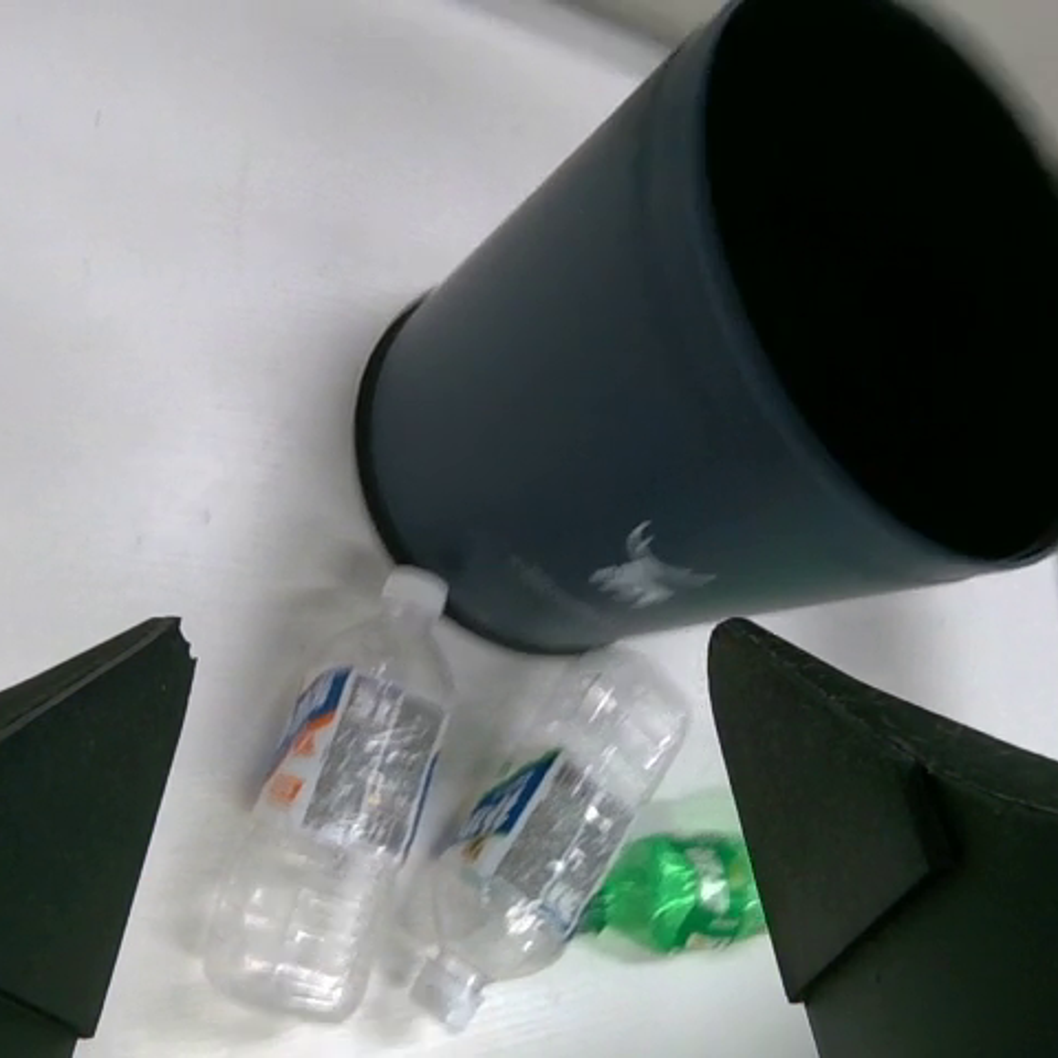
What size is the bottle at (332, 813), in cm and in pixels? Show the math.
Actual span ~ 19.9 cm
Edge pixels: (271, 1008), (411, 569)
Apparent span = sqrt((411 - 271)**2 + (1008 - 569)**2) = 461 px
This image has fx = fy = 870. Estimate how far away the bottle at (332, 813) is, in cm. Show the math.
Depth = focal length * actual span / apparent span = 870 * 19.9 / 461 = 37.6 cm
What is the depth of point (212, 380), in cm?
43.3
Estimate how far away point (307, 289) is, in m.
0.467
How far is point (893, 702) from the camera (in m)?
0.101
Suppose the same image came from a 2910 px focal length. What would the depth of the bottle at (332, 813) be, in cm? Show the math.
Depth = focal length * actual span / apparent span = 2910 * 19.9 / 461 = 125.6 cm
